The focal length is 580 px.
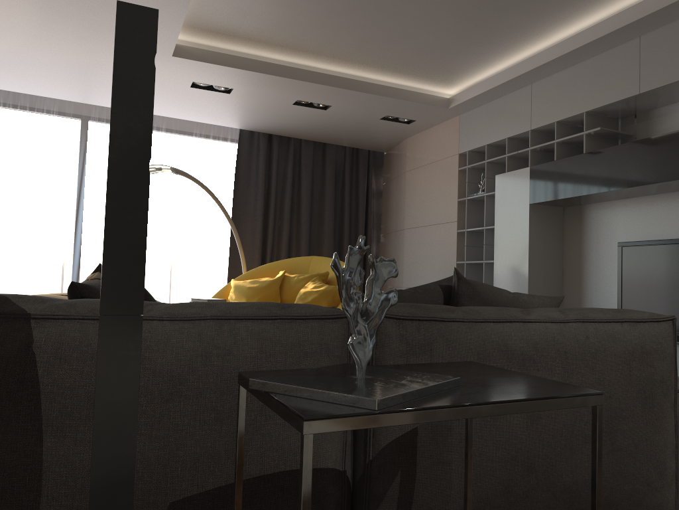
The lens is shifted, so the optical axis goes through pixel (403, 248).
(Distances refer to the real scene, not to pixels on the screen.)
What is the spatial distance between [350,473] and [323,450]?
0.42ft

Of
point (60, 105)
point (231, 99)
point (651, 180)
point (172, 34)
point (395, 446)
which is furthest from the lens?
point (60, 105)

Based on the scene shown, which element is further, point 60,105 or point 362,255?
point 60,105

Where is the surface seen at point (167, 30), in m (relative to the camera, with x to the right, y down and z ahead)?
(-1.68, -1.55, 4.16)

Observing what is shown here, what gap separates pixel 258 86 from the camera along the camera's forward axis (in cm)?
531

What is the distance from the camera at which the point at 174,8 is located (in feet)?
12.5

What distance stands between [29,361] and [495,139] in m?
4.65

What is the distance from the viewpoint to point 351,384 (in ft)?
3.39

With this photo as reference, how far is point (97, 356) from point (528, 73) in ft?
14.4

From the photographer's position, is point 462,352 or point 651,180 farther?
point 651,180

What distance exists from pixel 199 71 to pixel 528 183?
117 inches

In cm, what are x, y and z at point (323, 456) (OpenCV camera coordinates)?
(-21, 54, 151)

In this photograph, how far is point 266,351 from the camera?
1485 mm

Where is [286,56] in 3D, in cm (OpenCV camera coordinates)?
(-101, -167, 506)

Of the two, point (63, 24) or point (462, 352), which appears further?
point (63, 24)

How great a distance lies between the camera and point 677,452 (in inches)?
73.5

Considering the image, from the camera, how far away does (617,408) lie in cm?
176

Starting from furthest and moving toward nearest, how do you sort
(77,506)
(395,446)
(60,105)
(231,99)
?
1. (60,105)
2. (231,99)
3. (395,446)
4. (77,506)

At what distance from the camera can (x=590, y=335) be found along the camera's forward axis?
1.78 metres

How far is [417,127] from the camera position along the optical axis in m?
6.55

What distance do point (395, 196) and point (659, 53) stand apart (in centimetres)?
402

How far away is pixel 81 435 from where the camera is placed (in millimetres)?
1317

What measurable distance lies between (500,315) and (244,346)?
75cm
